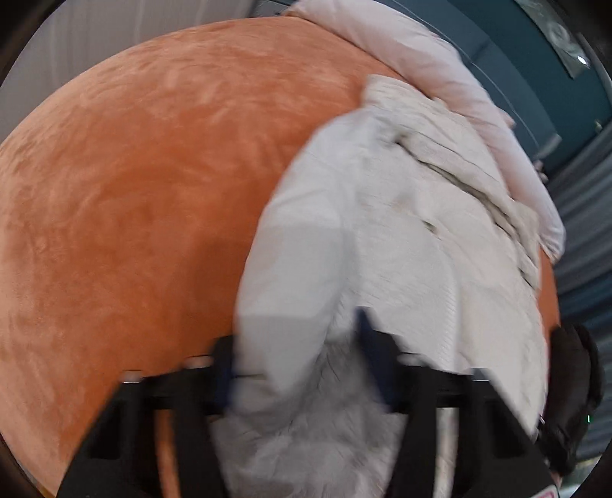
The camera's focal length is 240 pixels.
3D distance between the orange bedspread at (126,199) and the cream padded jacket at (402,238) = 19.6 cm
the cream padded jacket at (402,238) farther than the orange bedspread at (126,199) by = 4.0 cm
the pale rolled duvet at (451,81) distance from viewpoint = 53.2 cm
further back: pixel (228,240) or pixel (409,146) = pixel (409,146)
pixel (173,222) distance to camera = 13.3 cm
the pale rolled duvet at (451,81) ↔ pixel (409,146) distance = 66.7 cm
